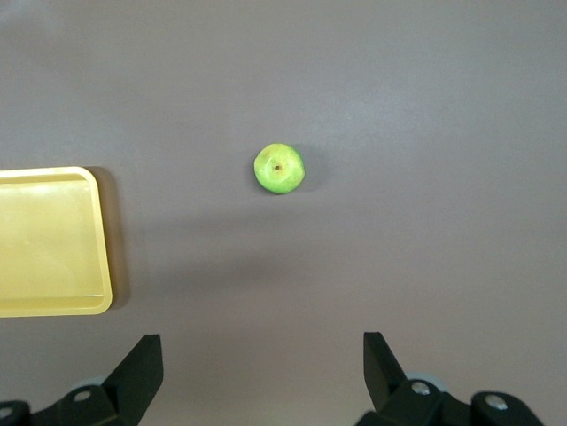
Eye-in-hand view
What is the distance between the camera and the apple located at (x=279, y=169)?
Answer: 515 millimetres.
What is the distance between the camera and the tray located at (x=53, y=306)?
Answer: 608 millimetres.
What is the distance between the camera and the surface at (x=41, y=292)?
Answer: 630 millimetres.
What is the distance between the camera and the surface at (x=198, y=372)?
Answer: 647 millimetres.
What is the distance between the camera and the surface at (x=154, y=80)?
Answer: 570 millimetres.
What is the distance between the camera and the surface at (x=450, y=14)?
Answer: 527 millimetres.
